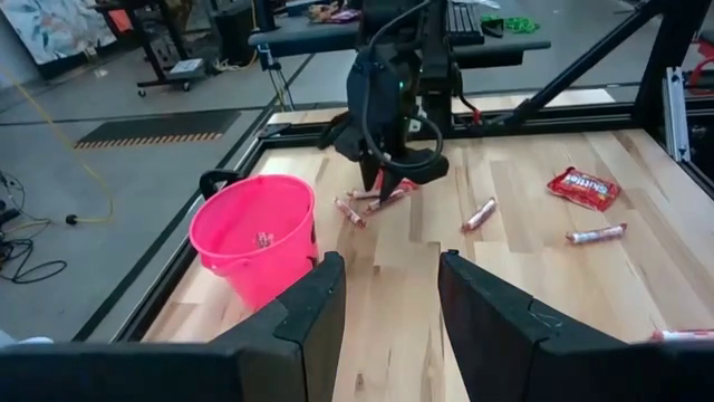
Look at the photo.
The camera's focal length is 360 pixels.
Question: If you measured from the camera, how much farther would point 81,184 be than the red packet at pixel 584,187?
A. 0.6 metres B. 0.3 metres C. 2.1 metres D. 1.1 metres
Answer: C

Question: What's the extra depth of point 134,95 beyond point 9,219?
A. 3.4 metres B. 1.1 metres C. 1.6 metres D. 2.3 metres
Answer: C

Question: what's the real distance point 9,219 to the red packet at pixel 584,187
A. 3.2 metres B. 6.8 metres C. 14.1 metres D. 1.6 metres
Answer: A

Question: Please give distance of point 134,95 from point 81,184.
A. 1.8 metres B. 4.0 metres
Answer: A

